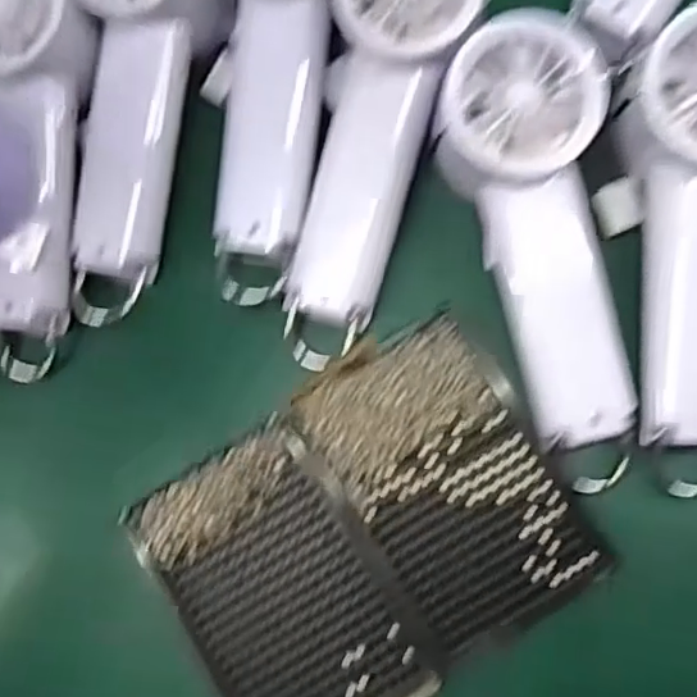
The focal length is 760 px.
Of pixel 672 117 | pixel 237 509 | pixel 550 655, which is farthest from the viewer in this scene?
pixel 550 655

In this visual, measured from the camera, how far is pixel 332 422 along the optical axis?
13.53 inches

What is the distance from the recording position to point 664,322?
0.33m

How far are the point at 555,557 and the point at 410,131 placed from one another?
202 millimetres

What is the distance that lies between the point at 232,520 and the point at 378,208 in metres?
0.16

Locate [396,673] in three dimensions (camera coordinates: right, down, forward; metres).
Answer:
(0.021, 0.143, 0.326)

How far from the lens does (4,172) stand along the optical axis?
1.188ft

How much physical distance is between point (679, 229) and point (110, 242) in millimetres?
256

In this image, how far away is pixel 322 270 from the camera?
0.36 meters

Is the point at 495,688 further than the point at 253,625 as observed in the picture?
Yes

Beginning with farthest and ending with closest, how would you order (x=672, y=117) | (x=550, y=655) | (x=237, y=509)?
(x=550, y=655), (x=237, y=509), (x=672, y=117)

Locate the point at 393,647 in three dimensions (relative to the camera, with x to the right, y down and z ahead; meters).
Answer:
(0.020, 0.133, 0.327)

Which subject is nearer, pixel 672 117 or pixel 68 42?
pixel 672 117

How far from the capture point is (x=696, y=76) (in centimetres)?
31.6

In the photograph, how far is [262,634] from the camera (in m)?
0.34

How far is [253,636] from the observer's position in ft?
1.10

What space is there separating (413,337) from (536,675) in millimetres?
206

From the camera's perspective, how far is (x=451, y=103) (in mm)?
320

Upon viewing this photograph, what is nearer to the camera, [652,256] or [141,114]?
[652,256]

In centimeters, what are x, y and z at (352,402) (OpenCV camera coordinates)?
(0.2, 2.6, 34.4)

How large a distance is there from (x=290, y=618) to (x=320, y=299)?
5.80 inches

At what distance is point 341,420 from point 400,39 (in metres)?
0.17

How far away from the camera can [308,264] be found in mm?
358
